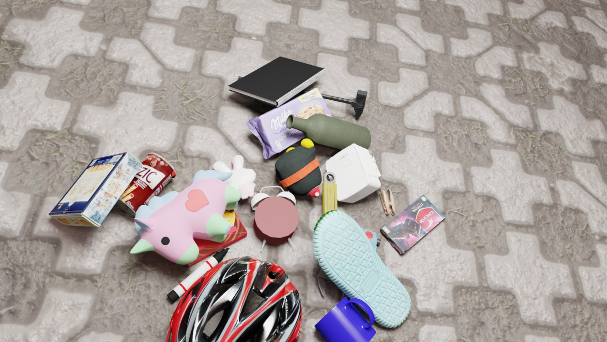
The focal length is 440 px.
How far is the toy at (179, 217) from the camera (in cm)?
83.3
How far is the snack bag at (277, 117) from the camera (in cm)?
101.9
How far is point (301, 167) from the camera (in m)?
0.904
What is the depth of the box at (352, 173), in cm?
99.1
